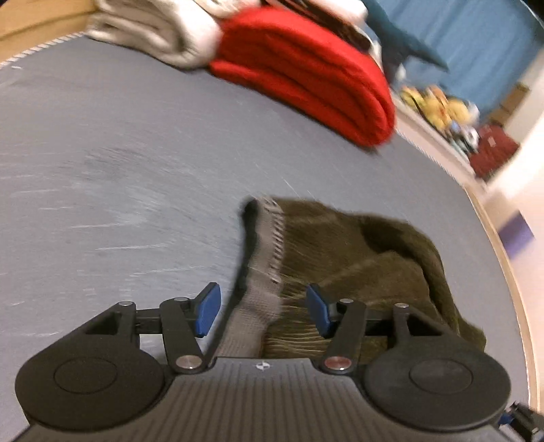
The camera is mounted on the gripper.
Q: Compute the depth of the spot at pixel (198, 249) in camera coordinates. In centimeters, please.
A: 31.6 cm
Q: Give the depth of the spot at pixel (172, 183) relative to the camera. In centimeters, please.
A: 36.5 cm
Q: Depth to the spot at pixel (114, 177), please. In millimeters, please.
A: 327 mm
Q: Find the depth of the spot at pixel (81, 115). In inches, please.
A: 14.7 in
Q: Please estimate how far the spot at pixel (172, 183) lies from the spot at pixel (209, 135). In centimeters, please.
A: 16.5 cm
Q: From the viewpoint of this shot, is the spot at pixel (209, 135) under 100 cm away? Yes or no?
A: Yes
